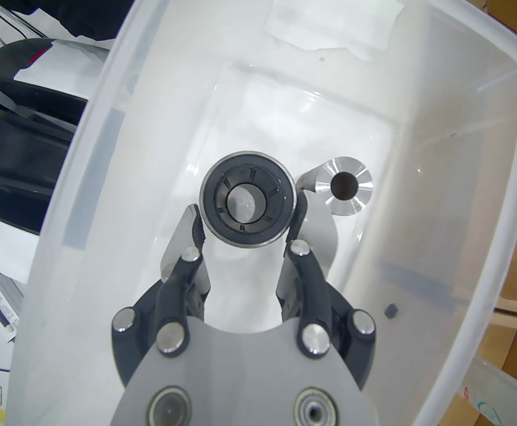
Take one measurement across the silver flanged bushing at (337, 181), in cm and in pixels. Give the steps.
Real size ≈ 3.9 cm
Edge pixels: (317, 166), (367, 203)
Size in the image = √((367 − 317)² + (203 − 166)²) = 62 px
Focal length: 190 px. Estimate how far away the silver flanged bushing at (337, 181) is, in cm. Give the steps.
Distance from the camera = focal length × real size / size in the image = 190 × 3.9 / 62 = 12.0 cm
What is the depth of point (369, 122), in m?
0.17
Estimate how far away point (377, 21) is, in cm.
17.3
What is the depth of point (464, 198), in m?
0.10
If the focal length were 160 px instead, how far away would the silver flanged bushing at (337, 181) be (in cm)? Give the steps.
Distance from the camera = focal length × real size / size in the image = 160 × 3.9 / 62 = 10.1 cm
